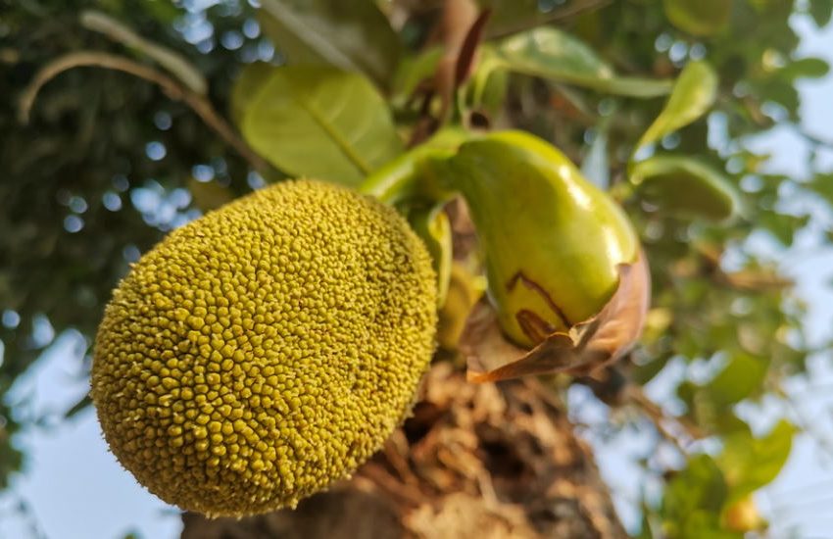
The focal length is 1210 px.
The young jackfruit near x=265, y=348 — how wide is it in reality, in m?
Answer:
approximately 0.090 m
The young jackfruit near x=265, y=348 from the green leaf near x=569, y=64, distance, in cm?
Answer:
approximately 23.6 cm
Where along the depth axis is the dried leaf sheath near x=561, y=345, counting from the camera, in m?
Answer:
approximately 0.389 m
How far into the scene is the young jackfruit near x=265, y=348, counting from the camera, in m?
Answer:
approximately 0.362 m
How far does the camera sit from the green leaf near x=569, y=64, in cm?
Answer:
approximately 53.4 cm
